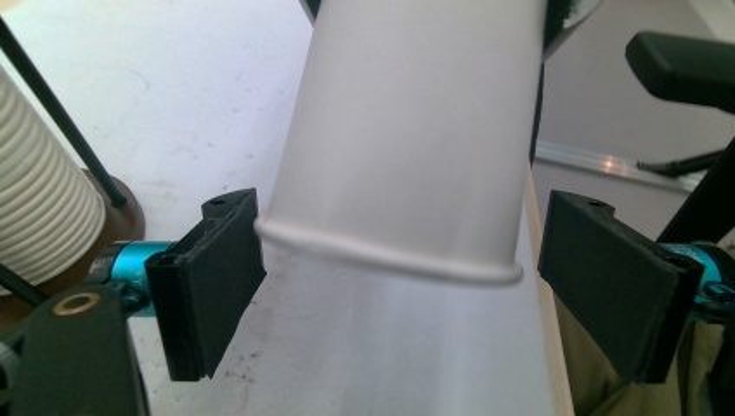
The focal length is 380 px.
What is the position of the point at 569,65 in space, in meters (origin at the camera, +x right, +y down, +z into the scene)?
(0.807, -0.574, 1.498)

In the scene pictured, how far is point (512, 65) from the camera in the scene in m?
0.10

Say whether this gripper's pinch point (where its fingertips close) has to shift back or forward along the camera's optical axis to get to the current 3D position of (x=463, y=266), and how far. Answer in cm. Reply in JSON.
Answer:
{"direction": "back", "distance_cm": 2.5}

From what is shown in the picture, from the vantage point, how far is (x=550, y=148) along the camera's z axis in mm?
1194

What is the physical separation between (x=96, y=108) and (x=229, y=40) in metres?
0.14

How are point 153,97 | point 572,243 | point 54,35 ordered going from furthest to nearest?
point 54,35 → point 153,97 → point 572,243

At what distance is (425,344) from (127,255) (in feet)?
0.49

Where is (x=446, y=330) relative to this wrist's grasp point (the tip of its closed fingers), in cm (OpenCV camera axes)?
(3.1, 5.6, 8.2)

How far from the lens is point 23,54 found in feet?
0.50

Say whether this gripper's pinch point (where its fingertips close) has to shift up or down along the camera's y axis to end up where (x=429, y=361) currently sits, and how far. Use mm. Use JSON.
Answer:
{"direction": "down", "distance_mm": 68}

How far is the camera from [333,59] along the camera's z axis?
97mm

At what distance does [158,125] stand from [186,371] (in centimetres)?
25.9

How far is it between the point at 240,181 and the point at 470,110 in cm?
19.5

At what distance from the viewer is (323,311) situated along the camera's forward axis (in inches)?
7.78

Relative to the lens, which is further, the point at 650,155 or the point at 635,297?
the point at 650,155

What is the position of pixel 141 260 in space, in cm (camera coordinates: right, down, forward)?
(-4.7, 1.1, 7.7)

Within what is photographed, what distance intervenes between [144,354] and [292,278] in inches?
3.06

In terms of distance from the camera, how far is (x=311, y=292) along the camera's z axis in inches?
8.04

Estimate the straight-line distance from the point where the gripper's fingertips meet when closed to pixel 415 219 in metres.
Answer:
0.03

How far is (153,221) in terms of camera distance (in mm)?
227

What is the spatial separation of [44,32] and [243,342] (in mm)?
380

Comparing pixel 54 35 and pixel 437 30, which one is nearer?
pixel 437 30

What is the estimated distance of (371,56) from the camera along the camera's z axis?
0.304 ft

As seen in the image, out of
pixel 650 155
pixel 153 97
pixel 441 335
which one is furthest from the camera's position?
pixel 650 155

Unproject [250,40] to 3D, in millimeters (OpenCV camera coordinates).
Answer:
(-116, -165, 368)

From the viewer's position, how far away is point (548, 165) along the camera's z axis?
1157mm

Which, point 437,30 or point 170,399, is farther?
point 170,399
